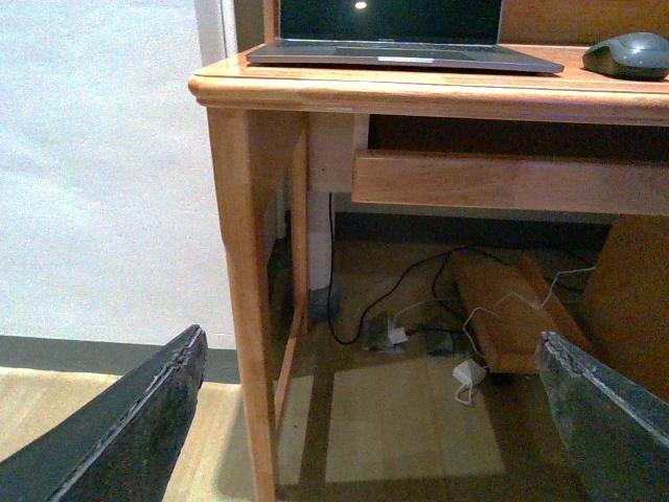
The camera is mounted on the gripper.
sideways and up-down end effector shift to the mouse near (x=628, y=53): Right by 26.6 centimetres; up by 4.1 centimetres.
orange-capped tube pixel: Not in view.
